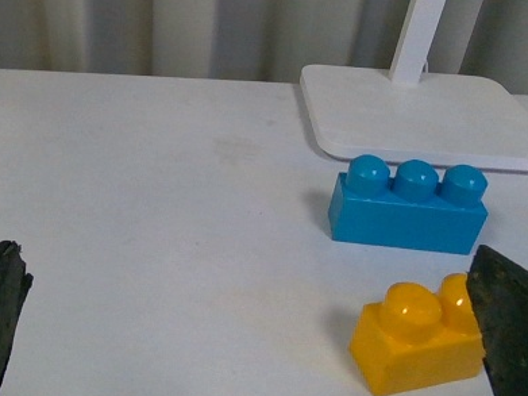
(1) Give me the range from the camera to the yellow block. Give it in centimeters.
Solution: ~25.5 centimeters
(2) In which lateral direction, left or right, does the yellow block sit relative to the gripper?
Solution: Right
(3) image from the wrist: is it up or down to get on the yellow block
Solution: Down
